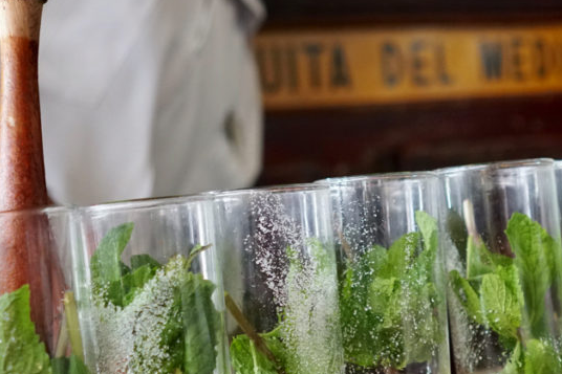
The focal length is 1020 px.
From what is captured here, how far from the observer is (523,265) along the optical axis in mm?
656

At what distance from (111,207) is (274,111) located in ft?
4.15

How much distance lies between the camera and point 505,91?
205cm

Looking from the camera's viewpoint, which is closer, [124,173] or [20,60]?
[20,60]

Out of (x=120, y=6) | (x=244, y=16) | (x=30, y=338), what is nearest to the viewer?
(x=30, y=338)

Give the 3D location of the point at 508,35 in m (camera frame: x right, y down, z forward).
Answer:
(0.46, -0.31, 2.06)

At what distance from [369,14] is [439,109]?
0.24m

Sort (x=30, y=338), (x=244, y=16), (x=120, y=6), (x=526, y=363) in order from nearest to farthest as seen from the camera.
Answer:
1. (x=30, y=338)
2. (x=526, y=363)
3. (x=120, y=6)
4. (x=244, y=16)

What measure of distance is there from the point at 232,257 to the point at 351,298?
0.08 metres

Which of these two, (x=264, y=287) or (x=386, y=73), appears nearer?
(x=264, y=287)

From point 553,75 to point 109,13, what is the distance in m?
1.19

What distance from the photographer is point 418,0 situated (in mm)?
1950

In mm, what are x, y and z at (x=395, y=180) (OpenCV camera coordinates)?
(71, -4, 627)

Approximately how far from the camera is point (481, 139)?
202cm

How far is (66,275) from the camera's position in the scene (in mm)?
571

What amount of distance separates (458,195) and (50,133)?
0.65 meters

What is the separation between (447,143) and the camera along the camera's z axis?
1.98 metres

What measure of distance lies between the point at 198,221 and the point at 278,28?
1275 millimetres

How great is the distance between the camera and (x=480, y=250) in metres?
0.66

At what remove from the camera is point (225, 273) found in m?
0.59

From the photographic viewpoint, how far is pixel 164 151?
1.39m

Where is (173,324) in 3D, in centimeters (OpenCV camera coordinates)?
(-6, 8, 57)
